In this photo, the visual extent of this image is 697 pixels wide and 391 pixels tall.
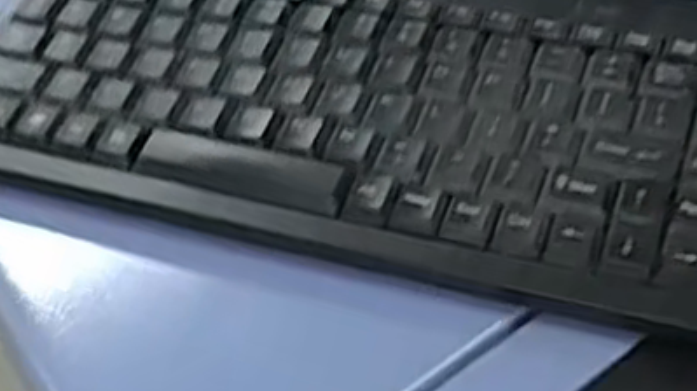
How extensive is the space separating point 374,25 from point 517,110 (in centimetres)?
6.8

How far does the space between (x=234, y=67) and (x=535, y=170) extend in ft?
0.393

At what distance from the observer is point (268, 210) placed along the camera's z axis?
40.0 cm

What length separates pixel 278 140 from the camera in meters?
0.411

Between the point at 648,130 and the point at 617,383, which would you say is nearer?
the point at 617,383

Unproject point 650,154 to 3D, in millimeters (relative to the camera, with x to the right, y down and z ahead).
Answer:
(98, -13, 387)

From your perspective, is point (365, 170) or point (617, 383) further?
point (365, 170)

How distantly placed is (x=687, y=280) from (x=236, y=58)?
0.594 ft

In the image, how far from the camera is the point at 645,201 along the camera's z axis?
1.233 ft

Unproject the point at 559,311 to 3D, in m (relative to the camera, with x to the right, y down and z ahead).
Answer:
(0.067, 0.037, 0.374)

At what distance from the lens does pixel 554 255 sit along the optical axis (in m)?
0.368

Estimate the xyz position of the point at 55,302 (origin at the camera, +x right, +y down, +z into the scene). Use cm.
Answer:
(-10.0, 3.7, 40.0)

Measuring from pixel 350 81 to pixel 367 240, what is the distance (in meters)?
0.068

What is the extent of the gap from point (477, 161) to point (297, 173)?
2.40 inches

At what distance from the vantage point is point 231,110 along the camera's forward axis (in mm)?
422

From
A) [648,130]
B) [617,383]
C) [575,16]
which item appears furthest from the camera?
[575,16]

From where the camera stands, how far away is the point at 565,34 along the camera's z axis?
42.8cm

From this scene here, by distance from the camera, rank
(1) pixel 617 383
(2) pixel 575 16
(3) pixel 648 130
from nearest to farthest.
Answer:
(1) pixel 617 383
(3) pixel 648 130
(2) pixel 575 16

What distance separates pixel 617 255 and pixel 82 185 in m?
0.185

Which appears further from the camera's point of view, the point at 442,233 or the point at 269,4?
the point at 269,4

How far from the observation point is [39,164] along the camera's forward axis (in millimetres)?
421

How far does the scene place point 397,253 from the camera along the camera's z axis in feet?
1.255

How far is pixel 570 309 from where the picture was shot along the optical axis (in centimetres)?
37.2
